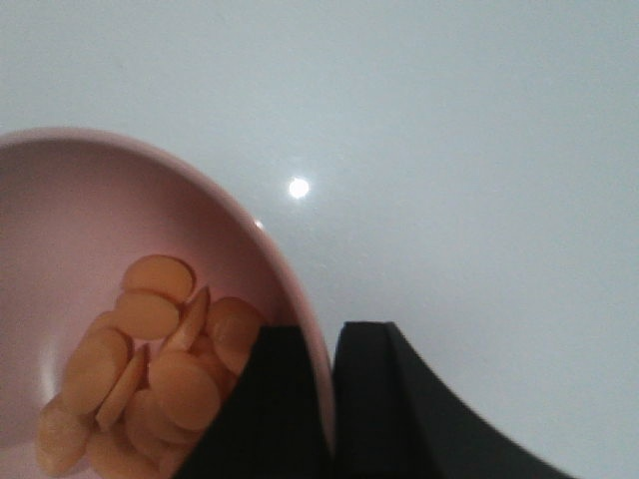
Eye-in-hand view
Looking at the surface at column 450, row 69 and the surface at column 152, row 245, the camera sits closer to the surface at column 152, row 245.
From the viewpoint of this photo, the surface at column 355, row 240 is 0.282m away.
In terms of distance to the camera, between the surface at column 329, row 71 and the surface at column 262, row 295 the larger belongs to the surface at column 329, row 71.
From the lens, the surface at column 537, row 38 is about 0.313m away.
The depth of the surface at column 371, row 304 is 0.267m.
